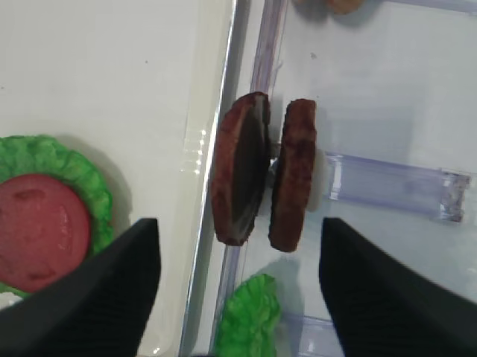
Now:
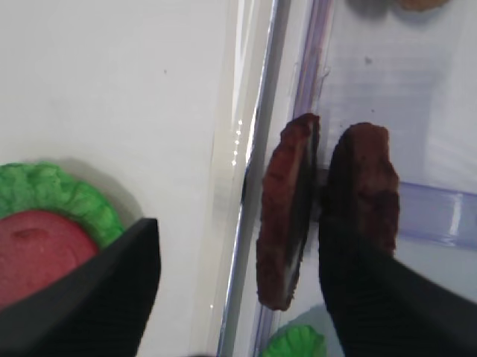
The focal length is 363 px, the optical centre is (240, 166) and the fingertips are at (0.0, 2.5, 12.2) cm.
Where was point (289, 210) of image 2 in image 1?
[234, 155]
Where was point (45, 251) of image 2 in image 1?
[42, 208]
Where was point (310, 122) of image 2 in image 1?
[257, 96]
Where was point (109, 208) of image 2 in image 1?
[97, 173]
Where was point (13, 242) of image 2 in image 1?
[14, 201]
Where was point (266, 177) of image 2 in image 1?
[218, 131]
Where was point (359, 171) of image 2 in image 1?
[288, 128]
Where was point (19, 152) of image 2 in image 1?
[21, 128]
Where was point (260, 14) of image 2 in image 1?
[225, 16]
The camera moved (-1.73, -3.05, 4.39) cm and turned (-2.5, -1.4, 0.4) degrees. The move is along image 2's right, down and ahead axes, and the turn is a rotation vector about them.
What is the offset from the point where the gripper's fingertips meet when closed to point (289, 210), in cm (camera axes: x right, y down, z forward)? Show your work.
Same point in image 1: (234, 155)
Lens distortion: small
With the camera's turn undone = (234, 155) rotated by (2.5, 1.4, -0.4) degrees = (243, 139)
Shift in y = 139 − 210 = -71 px
Pixels from centre = 139 − 166 = -27 px
Depth = (focal length × move down − pixels from centre × move ahead) ÷ shift = (363 × (-3.05) − (-27) × 4.39) ÷ (-71) = (-1107.15 − (-118.53)) ÷ (-71) = -988.62 ÷ (-71) = 13.9 cm
Right of the camera = (x − centre x) × depth ÷ focal length = (289 − 240) × 13.9 ÷ 363 = 1.9 cm
Down from the camera = (y − centre y) × depth ÷ focal length = (210 − 166) × 13.9 ÷ 363 = 1.7 cm
Offset = (right, down, depth) − fingertips = (1.9, 1.7, 13.9) − (0.0, 2.5, 12.2) = (1.9, -0.8, 1.7) cm
Between the fingers? no
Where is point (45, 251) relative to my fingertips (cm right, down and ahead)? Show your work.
Same point in image 1: (42, 208)
Lens distortion: small
With the camera's turn undone = (42, 208) rotated by (2.5, 1.4, -0.4) degrees = (54, 193)
Shift in y = 193 − 251 = -58 px
Pixels from centre = 193 − 166 = 27 px
Depth = (focal length × move down − pixels from centre × move ahead) ÷ shift = (363 × (-3.05) − 27 × 4.39) ÷ (-58) = (-1107.15 − 118.53) ÷ (-58) = -1225.68 ÷ (-58) = 21.1 cm
Right of the camera ≈ -11.1 cm
Down from the camera ≈ 4.9 cm
Offset = (right, down, depth) − fingertips = (-11.1, 4.9, 21.1) − (0.0, 2.5, 12.2) = (-11.1, 2.4, 8.9) cm
Between the fingers? no
